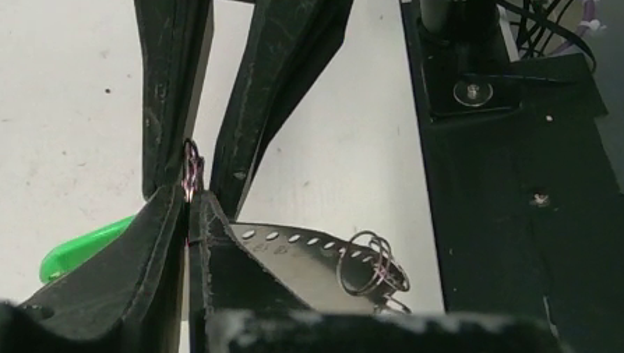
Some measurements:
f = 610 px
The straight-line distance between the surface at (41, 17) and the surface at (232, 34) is 11 in.
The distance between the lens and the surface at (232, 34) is 24 in.
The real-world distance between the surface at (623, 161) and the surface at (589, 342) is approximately 6 in.
